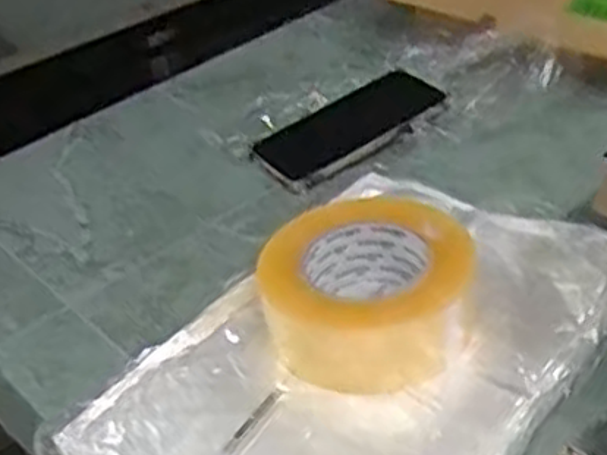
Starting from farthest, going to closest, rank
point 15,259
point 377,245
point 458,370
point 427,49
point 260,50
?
point 260,50
point 427,49
point 15,259
point 377,245
point 458,370

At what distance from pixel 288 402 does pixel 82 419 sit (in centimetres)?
12.3

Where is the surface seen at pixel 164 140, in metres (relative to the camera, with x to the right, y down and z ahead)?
(-0.126, -0.079, 0.823)

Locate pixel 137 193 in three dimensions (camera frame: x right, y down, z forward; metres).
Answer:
(-0.141, -0.029, 0.763)

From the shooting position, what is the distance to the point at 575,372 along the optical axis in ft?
1.671

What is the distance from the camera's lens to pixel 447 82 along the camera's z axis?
77.9 cm

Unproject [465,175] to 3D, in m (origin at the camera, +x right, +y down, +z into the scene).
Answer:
(0.135, -0.043, 0.726)

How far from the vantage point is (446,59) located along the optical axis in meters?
0.799

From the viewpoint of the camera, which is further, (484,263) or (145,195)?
(145,195)

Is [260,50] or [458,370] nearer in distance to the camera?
[458,370]

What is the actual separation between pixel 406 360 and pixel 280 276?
96 millimetres

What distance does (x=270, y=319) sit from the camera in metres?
0.551

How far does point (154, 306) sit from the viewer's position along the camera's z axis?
0.637 metres

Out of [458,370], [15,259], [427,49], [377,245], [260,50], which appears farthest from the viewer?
[260,50]

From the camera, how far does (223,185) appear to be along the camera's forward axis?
73.4 cm

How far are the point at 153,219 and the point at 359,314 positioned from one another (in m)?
0.254

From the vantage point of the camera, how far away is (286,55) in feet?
3.056

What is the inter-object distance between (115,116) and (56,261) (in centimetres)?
22.2

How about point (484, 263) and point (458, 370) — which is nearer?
point (458, 370)

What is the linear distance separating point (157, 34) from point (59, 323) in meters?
0.906

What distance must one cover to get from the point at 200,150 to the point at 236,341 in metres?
0.271

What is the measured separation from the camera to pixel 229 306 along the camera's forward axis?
59.1cm

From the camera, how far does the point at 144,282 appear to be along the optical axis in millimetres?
661
